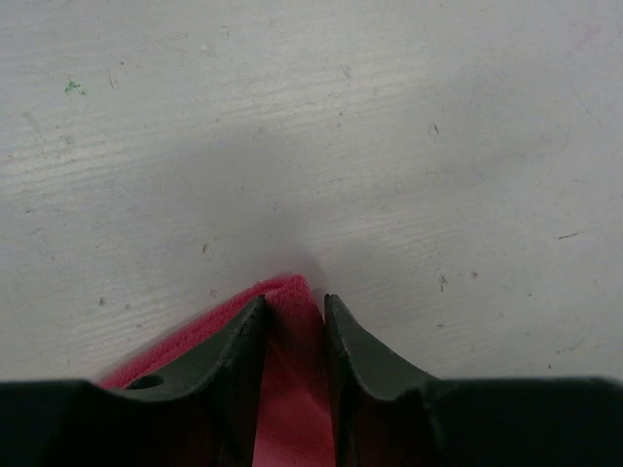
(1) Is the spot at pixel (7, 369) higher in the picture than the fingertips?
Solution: No.
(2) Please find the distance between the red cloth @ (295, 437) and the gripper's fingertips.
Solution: I estimate 2.5 in.
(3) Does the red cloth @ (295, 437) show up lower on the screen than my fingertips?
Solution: Yes.
